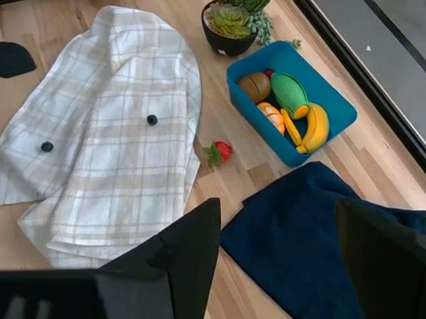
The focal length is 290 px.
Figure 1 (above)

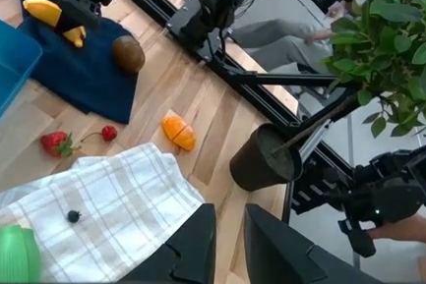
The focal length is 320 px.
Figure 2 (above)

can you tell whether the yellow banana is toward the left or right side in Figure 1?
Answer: right
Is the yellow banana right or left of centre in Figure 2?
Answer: left
